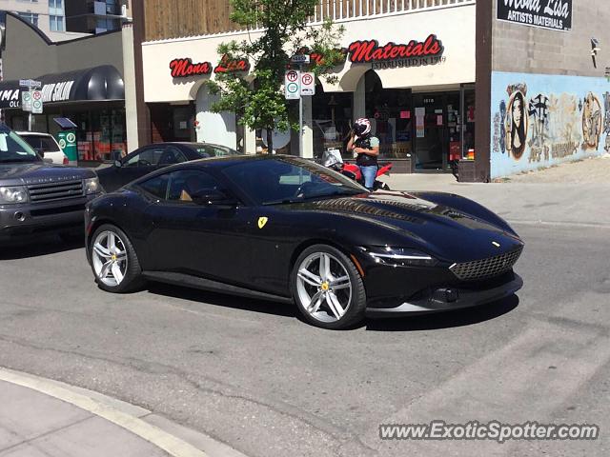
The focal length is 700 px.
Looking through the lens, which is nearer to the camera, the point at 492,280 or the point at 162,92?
the point at 492,280

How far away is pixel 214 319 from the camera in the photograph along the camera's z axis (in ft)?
20.8

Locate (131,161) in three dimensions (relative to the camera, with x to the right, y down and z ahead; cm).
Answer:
(-353, -137, 1423)

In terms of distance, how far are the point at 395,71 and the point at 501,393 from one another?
16716 millimetres

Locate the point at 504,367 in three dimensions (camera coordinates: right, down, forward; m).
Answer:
(1.38, 0.96, 4.83)

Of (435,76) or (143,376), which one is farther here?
(435,76)

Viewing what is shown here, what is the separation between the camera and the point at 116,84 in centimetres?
2755

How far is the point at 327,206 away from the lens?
6.11m

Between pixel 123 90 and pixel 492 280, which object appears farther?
pixel 123 90

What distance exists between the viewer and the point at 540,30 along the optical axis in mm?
20953

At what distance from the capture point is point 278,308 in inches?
260

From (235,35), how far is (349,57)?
4689 mm

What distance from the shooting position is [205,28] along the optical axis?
24.2 m

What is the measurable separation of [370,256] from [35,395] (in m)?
2.56

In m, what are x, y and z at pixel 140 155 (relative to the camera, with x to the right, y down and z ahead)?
(-3.33, -1.47, 14.17)

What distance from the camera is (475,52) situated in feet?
61.0

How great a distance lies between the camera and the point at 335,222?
566 centimetres

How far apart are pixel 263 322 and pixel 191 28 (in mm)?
20430

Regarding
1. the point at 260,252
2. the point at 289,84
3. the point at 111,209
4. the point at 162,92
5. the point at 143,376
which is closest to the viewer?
the point at 143,376

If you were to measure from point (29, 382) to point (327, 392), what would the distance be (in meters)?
2.07

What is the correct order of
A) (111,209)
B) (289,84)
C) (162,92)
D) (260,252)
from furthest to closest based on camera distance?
(162,92), (289,84), (111,209), (260,252)

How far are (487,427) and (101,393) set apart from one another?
8.23 ft

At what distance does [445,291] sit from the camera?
5.33 m
